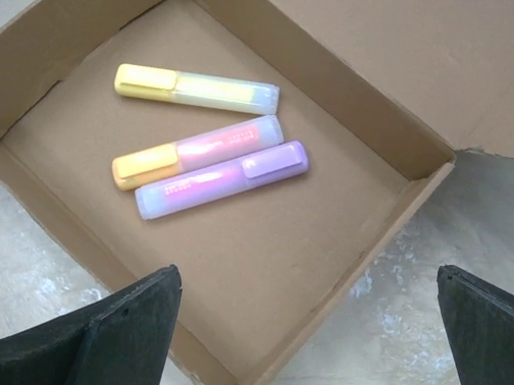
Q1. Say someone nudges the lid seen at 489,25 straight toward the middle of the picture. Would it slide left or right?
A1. left

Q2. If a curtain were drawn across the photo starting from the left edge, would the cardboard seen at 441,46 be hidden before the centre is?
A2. no

